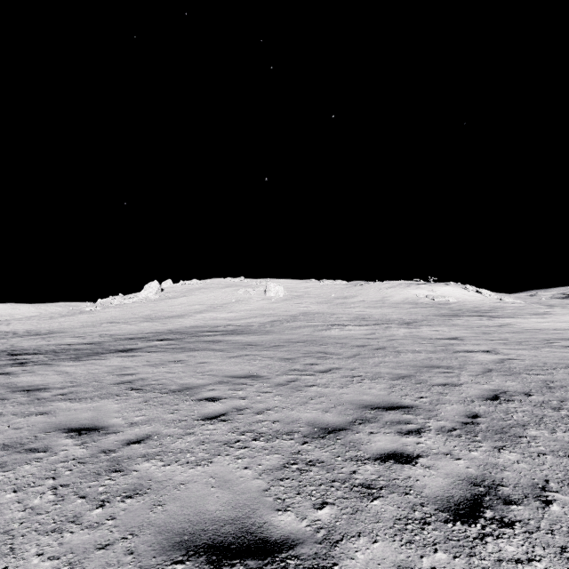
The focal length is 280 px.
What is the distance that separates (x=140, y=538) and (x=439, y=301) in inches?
1493

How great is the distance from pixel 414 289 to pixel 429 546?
41.8 metres

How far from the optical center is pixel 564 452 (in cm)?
389

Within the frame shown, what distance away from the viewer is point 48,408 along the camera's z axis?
6.14 meters

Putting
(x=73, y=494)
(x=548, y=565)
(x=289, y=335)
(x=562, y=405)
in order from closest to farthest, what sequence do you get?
(x=548, y=565) → (x=73, y=494) → (x=562, y=405) → (x=289, y=335)

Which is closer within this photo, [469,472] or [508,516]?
[508,516]

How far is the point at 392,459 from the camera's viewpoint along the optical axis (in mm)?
3832

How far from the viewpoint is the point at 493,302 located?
113 feet

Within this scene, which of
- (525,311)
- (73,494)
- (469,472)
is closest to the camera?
(73,494)

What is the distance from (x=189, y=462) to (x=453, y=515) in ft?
10.3

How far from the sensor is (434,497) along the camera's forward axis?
3.07 metres

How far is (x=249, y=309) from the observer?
35.1m

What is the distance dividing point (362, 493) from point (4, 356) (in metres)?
17.7

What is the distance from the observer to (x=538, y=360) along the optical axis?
9.44 meters

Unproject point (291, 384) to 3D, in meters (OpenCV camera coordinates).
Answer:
(0.17, 2.61, 7.43)

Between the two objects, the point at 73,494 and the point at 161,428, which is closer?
the point at 73,494

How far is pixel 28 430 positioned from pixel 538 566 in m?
7.10

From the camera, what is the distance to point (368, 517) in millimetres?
2807

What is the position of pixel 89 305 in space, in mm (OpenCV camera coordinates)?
(-34897, 3736, 50875)

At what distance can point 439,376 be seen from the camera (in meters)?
7.82

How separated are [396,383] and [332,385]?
1.62 meters

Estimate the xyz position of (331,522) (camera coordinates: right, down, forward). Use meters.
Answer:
(0.45, 2.31, 2.76)

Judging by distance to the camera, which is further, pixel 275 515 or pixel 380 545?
pixel 275 515
